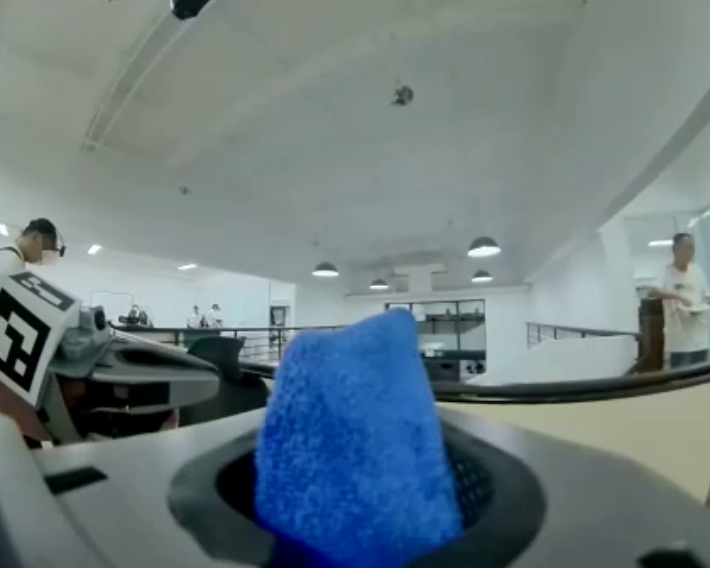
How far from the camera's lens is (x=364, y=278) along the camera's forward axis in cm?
722.6

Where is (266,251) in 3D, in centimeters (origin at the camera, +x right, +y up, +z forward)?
(-173.1, 63.4, 480.4)

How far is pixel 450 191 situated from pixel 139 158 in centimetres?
481.9

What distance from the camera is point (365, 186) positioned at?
153.36 inches

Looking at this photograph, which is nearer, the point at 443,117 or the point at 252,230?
the point at 443,117

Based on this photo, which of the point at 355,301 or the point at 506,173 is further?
the point at 355,301

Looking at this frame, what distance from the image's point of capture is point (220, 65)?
1.857m

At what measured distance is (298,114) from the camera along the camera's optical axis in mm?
2565

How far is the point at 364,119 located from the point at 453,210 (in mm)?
2465

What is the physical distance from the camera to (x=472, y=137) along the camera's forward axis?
278.9cm

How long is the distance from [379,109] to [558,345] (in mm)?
2948

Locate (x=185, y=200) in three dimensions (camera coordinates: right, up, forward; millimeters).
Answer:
(-2656, 1283, 3453)

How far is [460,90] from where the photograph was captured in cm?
217.7

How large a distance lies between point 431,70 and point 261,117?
6.437 feet

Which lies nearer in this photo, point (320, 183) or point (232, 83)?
point (232, 83)

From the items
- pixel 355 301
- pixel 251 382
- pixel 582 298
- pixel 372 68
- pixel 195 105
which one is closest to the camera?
pixel 251 382

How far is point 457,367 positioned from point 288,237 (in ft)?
17.878

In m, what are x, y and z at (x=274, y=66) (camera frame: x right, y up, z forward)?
(-0.802, 2.121, 1.974)

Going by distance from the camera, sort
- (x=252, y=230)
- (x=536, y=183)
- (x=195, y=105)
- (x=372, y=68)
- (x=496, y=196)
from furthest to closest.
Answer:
(x=252, y=230)
(x=496, y=196)
(x=536, y=183)
(x=195, y=105)
(x=372, y=68)

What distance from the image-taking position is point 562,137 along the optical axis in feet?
7.189

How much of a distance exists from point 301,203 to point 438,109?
108.43 inches

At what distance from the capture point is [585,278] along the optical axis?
2816mm

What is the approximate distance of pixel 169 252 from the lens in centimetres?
353.4
